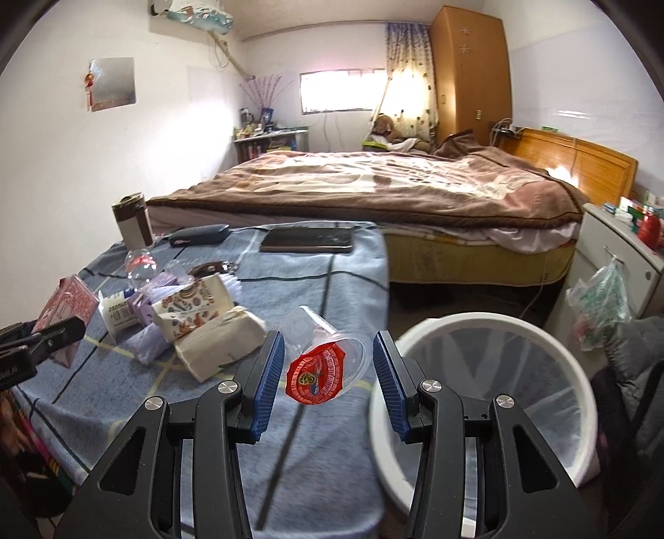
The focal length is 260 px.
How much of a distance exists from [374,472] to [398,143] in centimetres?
266.2

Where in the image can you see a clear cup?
(141,265)

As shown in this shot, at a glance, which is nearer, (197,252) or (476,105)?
(197,252)

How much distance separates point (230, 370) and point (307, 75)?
3032 mm

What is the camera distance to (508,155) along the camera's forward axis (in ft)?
4.027

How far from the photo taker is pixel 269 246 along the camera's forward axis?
0.422 meters

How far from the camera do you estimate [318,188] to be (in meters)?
0.957

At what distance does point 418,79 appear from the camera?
1.934 m

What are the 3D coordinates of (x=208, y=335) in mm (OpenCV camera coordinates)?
(-106, 55, 213)

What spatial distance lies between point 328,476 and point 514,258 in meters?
0.824

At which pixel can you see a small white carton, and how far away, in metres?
(118, 315), 0.249 metres

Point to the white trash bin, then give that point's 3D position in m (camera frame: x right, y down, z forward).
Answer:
(490, 373), at (0.216, 0.128, 0.265)

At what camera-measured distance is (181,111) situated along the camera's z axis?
150.3 cm

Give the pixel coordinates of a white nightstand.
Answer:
(614,249)

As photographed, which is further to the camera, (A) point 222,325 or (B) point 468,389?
(B) point 468,389

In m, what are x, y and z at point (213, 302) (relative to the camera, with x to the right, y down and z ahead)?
(-0.109, 0.026, 0.233)

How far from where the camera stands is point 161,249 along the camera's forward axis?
472 mm

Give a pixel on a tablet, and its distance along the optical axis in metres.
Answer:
(309,241), 0.426 metres

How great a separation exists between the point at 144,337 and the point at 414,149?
2616mm

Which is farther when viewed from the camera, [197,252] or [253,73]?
[253,73]

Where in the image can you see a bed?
(374, 187)

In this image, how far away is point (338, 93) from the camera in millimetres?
2280

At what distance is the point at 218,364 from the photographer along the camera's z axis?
0.216 m
